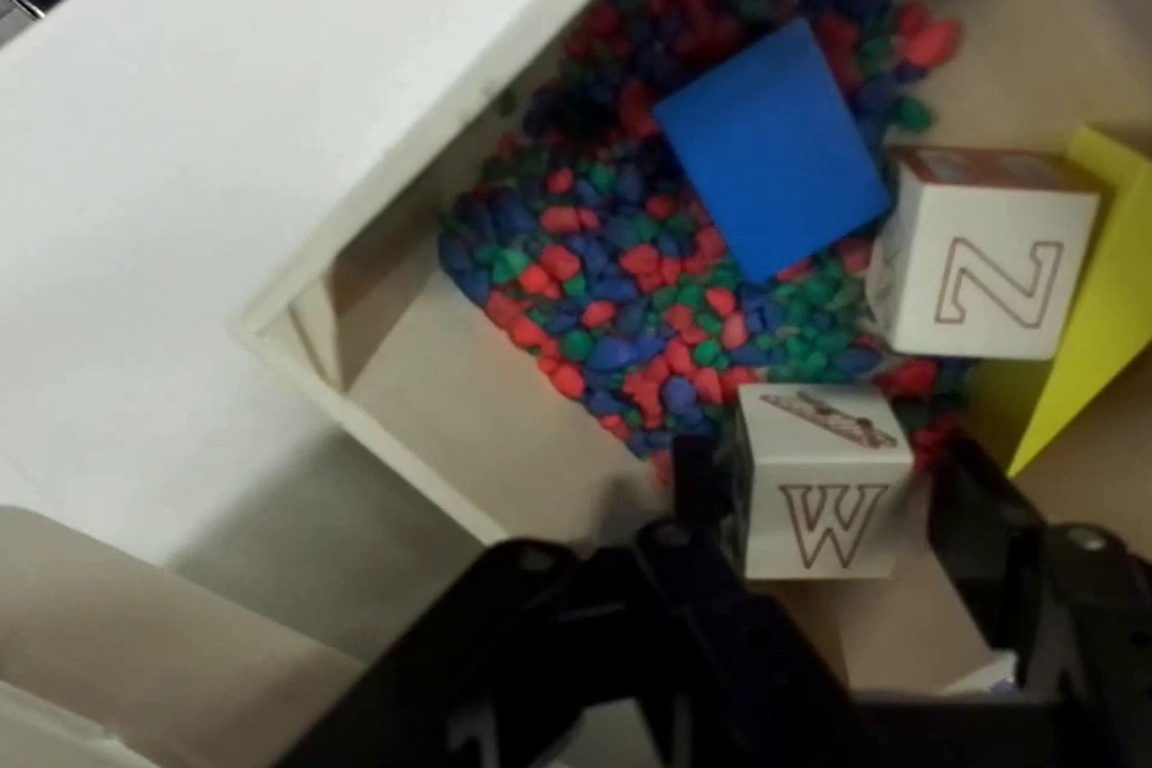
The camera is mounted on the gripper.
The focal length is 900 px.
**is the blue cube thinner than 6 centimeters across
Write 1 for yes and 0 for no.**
1

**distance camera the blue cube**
15.0 centimeters

